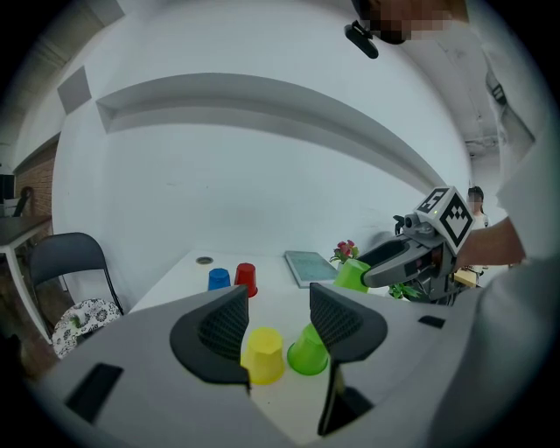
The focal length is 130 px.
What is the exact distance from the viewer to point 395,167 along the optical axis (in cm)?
70.3

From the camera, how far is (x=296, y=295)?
0.358 metres

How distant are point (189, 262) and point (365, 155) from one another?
101.6 cm

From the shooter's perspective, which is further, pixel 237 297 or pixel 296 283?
pixel 296 283

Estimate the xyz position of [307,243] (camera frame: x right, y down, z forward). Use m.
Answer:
(0.144, 0.111, 0.649)

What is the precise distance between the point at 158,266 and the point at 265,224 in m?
0.593

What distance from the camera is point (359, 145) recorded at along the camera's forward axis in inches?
24.49

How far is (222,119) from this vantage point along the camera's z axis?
0.474 meters

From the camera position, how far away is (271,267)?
51.4cm

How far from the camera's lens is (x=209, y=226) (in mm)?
543

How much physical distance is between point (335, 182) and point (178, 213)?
759mm

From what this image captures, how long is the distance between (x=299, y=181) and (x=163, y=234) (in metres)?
0.686

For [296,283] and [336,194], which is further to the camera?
[336,194]

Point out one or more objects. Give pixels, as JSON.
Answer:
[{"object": "yellow cup", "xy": [262, 354]}]

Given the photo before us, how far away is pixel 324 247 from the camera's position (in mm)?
672

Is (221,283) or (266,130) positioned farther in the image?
(266,130)

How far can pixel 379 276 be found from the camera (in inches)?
5.55

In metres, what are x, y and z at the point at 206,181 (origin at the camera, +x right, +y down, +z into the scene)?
(-0.310, -0.171, 0.510)
